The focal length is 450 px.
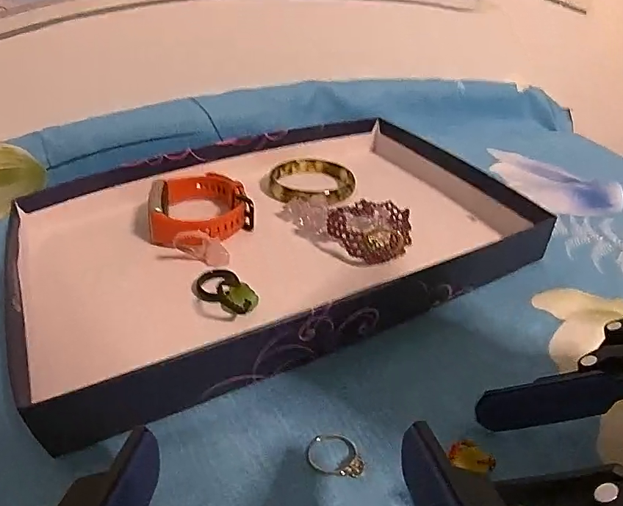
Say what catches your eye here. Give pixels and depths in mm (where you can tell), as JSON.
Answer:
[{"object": "small silver ring", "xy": [336, 456]}, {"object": "white wall", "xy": [202, 56], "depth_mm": 369}]

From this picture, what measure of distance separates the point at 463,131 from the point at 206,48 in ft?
0.92

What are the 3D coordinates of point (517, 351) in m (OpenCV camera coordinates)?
(0.102, 0.045, 0.202)

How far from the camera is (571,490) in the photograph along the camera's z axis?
97mm

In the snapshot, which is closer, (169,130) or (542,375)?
(542,375)

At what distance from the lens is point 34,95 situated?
12.18 inches

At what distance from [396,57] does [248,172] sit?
252mm

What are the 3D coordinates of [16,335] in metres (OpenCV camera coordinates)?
(-0.123, 0.031, 0.158)

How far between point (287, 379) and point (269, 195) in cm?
15.9

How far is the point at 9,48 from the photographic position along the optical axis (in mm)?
278

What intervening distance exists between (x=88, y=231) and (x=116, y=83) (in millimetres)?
154

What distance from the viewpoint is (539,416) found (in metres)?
0.15

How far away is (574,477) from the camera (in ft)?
0.33

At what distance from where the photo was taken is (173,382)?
153 millimetres

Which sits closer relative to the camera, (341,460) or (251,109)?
(341,460)

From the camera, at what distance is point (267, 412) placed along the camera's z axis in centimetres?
16.7

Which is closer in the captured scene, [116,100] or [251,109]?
[116,100]

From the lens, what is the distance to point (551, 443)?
0.517 feet
